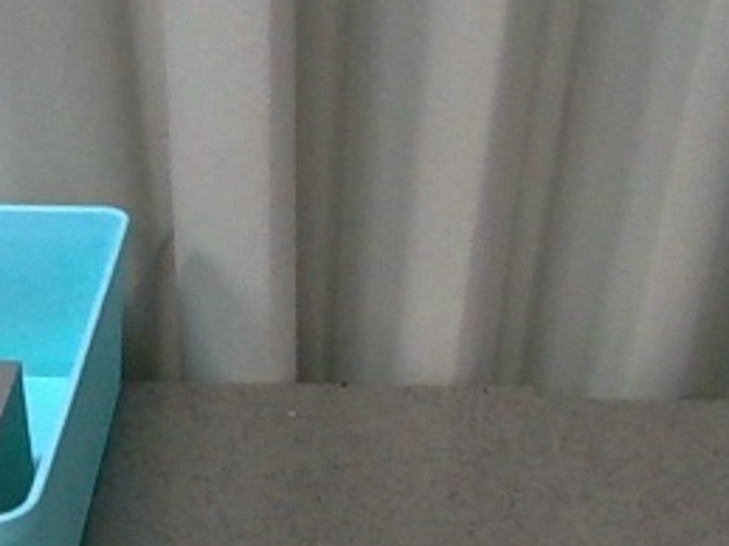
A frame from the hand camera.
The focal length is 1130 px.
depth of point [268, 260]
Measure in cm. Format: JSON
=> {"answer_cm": 57.7}
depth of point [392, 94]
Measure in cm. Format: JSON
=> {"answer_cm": 57.2}
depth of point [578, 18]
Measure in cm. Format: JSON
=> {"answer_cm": 57.5}
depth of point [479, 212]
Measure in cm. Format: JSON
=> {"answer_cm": 58.0}
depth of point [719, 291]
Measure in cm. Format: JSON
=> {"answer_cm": 63.1}
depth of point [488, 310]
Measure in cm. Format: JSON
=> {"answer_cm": 61.9}
